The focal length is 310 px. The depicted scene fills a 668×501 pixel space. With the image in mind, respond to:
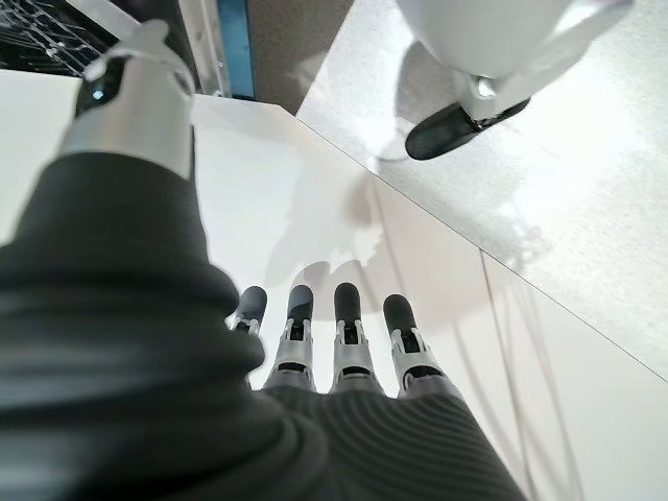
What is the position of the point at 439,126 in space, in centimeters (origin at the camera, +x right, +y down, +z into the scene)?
(22.1, -21.1, 51.3)

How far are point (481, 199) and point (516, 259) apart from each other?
0.416 feet

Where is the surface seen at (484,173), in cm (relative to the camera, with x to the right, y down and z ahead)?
(32.0, -14.3, 55.5)

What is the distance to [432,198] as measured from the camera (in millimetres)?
609

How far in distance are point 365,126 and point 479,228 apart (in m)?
0.298

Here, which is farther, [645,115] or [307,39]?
[307,39]

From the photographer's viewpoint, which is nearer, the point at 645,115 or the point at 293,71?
the point at 645,115

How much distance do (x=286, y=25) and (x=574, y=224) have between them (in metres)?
0.656

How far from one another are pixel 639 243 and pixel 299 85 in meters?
0.667

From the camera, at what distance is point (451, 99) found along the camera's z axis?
1.800 feet

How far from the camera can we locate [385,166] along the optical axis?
2.077 ft

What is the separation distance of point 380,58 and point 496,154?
278 millimetres

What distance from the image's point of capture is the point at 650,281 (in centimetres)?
48.1

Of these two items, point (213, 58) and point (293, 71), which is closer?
point (213, 58)

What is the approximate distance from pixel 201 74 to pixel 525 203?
557mm

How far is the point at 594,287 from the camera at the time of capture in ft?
1.711

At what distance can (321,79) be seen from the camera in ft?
2.095

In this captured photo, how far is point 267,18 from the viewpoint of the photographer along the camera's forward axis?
2.113 ft

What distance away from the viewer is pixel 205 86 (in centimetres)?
42.6

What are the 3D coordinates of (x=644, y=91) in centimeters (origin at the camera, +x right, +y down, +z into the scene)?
(48.7, -23.4, 42.4)

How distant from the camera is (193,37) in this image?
36.2 cm
